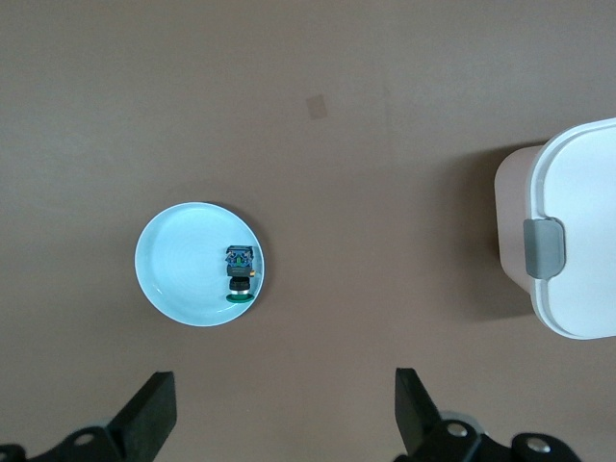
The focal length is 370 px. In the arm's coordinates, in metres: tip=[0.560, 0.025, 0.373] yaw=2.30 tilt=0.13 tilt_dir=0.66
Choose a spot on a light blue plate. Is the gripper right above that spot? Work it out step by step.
Light blue plate: at (180, 254)
Going straight down, the gripper lands at: (305, 220)
Gap right in the picture: about -0.185 m
Gap up in the picture: about -0.047 m
Picture right, in the arm's axes = (cos(yaw), sin(yaw)) = (cos(2.30), sin(2.30)) = (-0.666, 0.746)
Picture up, in the arm's axes = (-sin(yaw), cos(yaw)) = (-0.746, -0.666)
Move = gap right * picture right + gap up * picture up = -0.185 * (-0.666, 0.746) + (-0.047) * (-0.746, -0.666) = (0.158, -0.107) m
New position = tip + move = (0.560, 0.025) + (0.158, -0.107) = (0.718, -0.082) m
Distance to move = sqrt(0.158^2 + (-0.107)^2) = 0.191 m
Lined up (within 0.02 m)? 0.191 >= 0.02, so no
